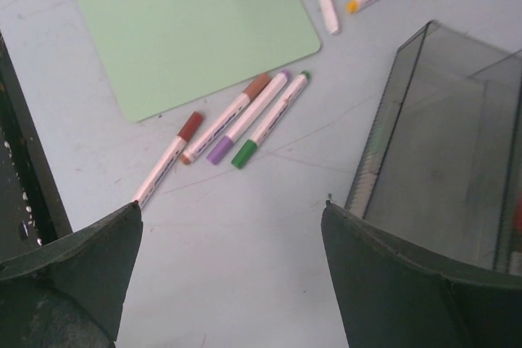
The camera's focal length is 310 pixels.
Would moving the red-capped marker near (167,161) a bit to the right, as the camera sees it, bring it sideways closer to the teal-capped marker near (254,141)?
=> yes
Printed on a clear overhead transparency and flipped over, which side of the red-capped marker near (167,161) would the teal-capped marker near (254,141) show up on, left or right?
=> left
